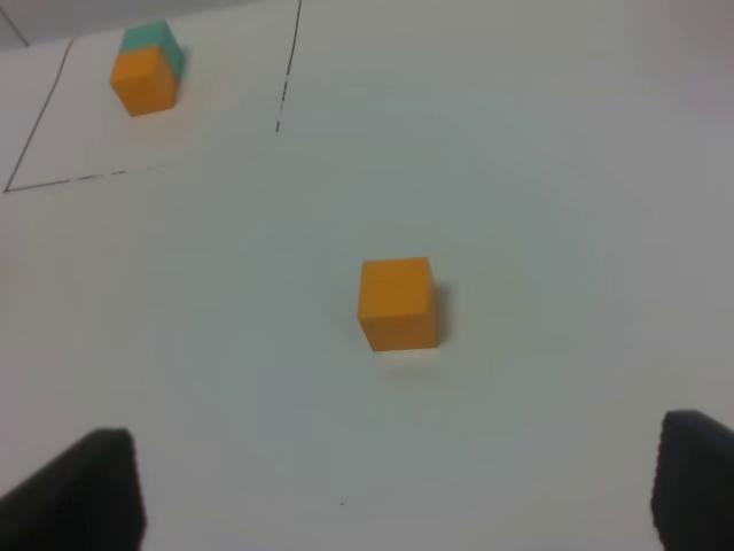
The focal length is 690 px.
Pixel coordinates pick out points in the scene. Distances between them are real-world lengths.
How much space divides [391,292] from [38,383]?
25.6 centimetres

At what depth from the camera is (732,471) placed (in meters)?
0.096

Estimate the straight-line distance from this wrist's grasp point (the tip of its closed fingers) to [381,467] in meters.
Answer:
0.261

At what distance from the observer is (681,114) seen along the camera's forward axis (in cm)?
47.1

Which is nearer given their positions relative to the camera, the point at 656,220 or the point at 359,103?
the point at 656,220

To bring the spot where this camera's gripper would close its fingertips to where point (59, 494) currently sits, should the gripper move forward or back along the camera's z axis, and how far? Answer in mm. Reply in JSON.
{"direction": "back", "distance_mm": 26}

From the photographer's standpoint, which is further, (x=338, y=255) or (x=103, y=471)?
(x=338, y=255)

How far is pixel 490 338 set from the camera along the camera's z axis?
0.402m

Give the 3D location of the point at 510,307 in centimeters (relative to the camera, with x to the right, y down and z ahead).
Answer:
(8.7, 1.6, 41.2)

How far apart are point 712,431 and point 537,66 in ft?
1.567

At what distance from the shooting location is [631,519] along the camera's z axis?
12.82 inches

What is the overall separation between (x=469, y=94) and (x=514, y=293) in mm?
194

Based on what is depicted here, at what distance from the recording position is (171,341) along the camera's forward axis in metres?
0.461

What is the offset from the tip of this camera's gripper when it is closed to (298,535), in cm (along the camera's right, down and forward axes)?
(-3.9, 10.1, 24.0)

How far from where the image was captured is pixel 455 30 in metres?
0.592

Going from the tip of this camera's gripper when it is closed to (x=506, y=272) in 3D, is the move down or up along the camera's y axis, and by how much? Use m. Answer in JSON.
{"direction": "up", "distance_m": 0.035}

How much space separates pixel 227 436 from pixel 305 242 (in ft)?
0.483

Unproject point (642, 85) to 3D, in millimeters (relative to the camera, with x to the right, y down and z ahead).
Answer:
(198, -138, 496)

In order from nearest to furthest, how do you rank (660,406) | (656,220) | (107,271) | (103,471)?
(103,471) < (660,406) < (656,220) < (107,271)

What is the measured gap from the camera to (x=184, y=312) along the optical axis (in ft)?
1.553

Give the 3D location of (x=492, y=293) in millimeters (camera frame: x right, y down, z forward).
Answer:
(78, 8, 420)

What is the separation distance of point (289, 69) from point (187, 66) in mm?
112

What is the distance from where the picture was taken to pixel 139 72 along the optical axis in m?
0.607

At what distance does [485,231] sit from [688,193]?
124mm

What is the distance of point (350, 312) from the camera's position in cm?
43.8

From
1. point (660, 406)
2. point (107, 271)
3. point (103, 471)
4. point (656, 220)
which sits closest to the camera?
point (103, 471)
